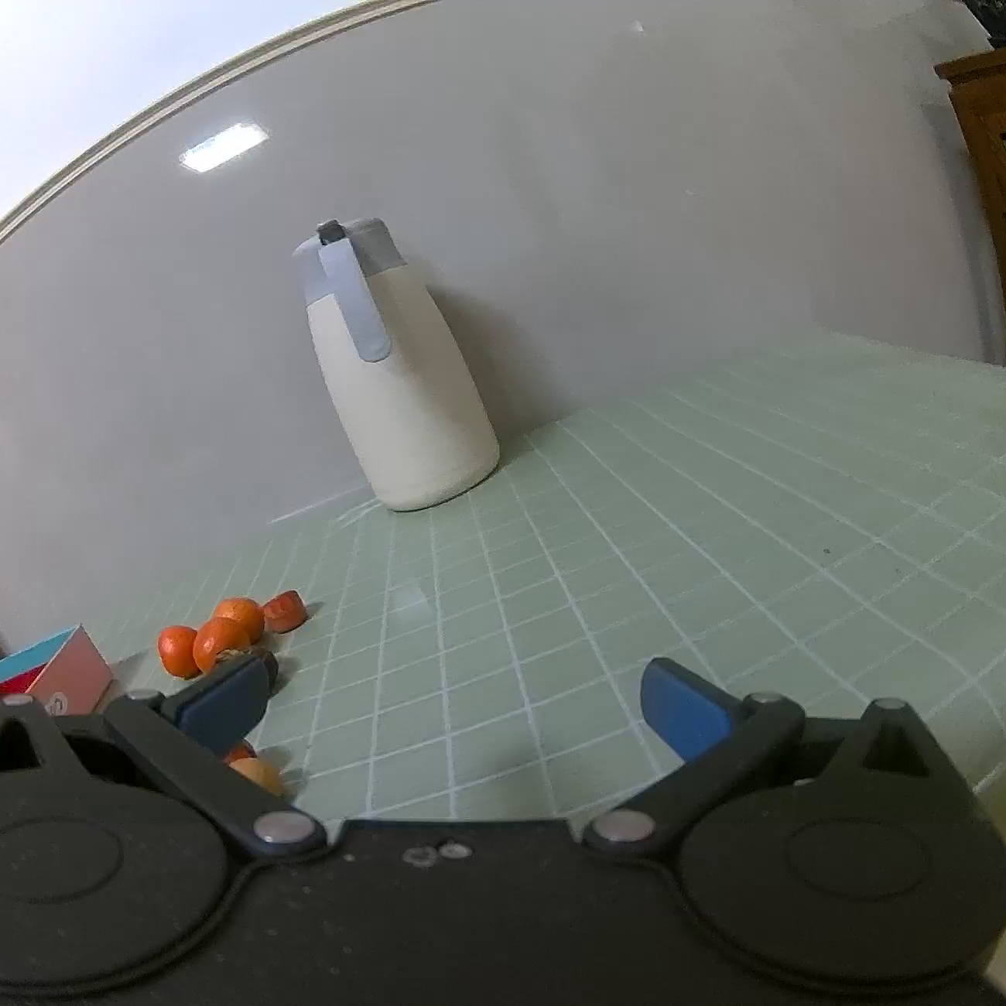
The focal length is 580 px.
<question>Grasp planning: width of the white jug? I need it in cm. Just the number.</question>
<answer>11.9</answer>
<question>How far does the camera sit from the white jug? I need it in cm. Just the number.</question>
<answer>47.1</answer>
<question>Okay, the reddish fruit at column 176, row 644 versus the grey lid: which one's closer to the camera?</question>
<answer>reddish fruit</answer>
